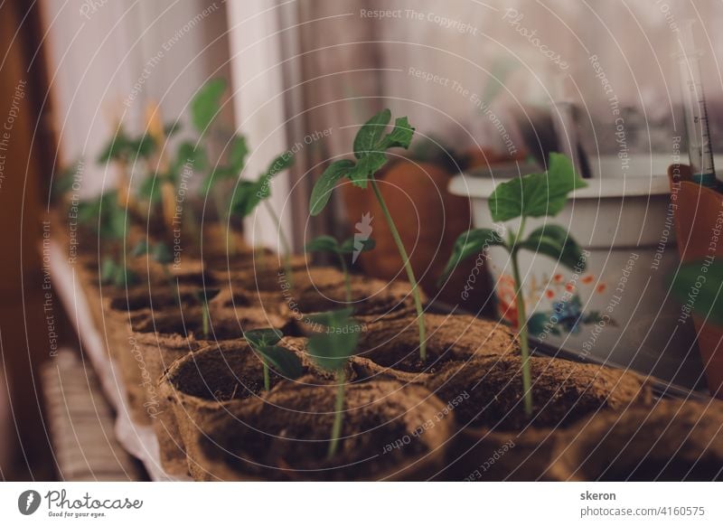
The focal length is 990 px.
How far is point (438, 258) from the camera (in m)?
0.582
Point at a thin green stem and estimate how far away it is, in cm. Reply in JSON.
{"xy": [522, 323], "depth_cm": 39.1}
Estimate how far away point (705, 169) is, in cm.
41.4
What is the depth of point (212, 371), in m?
0.420
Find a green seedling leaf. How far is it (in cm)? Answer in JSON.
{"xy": [536, 192], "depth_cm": 38.0}
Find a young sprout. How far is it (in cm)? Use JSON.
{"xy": [538, 240], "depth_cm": 37.0}
